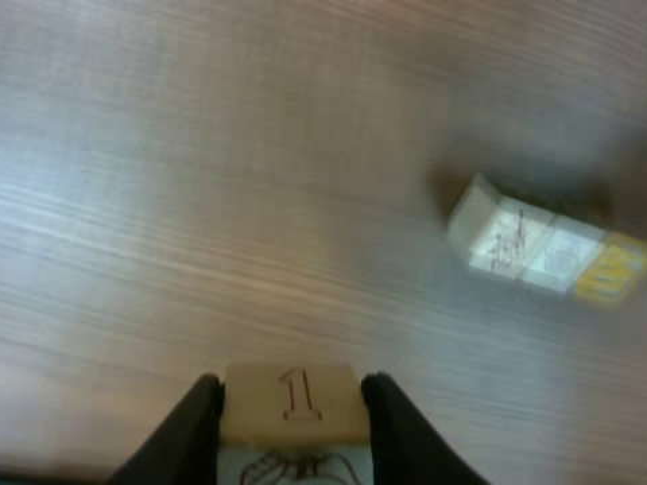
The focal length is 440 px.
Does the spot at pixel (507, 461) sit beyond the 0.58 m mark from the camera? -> no
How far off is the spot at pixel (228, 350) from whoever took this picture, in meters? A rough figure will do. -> 0.27
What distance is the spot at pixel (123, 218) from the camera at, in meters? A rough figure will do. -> 0.21
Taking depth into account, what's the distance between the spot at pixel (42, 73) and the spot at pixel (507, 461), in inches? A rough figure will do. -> 16
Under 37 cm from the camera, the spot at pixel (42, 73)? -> yes
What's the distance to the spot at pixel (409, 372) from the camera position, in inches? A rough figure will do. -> 12
